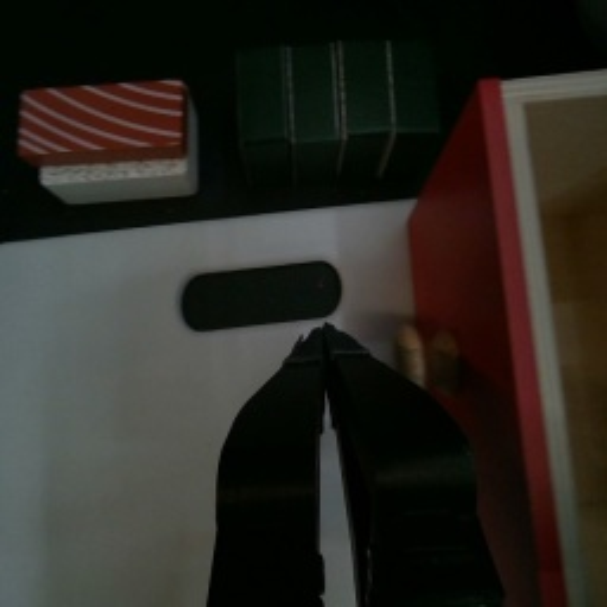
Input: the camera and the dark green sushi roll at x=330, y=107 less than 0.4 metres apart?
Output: Yes.
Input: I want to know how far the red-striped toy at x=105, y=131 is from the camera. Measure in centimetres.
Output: 17.5 centimetres.
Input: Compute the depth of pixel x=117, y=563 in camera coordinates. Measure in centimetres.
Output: 17.6 centimetres.
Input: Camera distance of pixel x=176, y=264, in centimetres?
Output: 19.5 centimetres.
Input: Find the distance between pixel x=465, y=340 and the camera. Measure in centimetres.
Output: 13.4 centimetres.
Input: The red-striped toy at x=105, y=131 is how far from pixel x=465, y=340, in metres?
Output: 0.174 metres.
